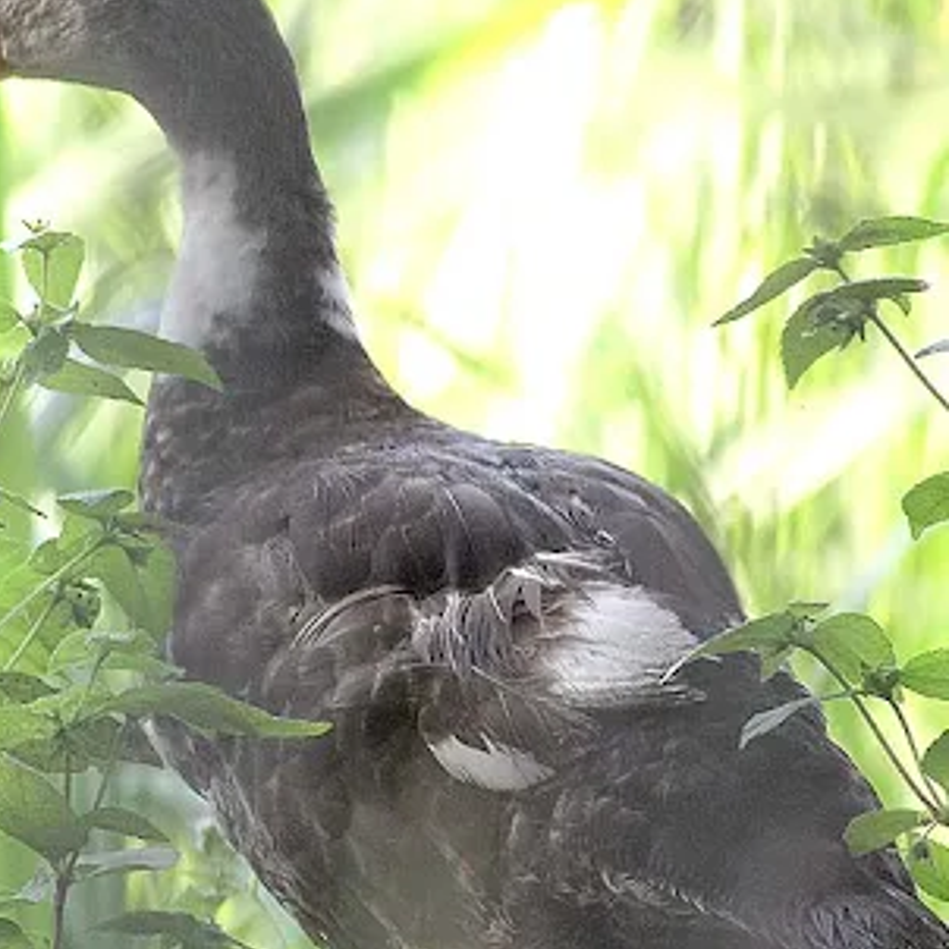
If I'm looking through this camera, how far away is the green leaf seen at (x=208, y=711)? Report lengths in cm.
The green leaf seen at (x=208, y=711) sits about 99.6 cm away.
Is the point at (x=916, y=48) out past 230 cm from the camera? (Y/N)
N
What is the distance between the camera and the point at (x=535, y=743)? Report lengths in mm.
Its depth is about 1028 mm.
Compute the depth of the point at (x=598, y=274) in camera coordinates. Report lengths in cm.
About 116.5 cm from the camera.
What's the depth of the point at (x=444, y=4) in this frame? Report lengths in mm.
1186 mm.
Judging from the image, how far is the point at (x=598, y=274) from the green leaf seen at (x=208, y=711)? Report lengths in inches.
It's about 9.0 in.
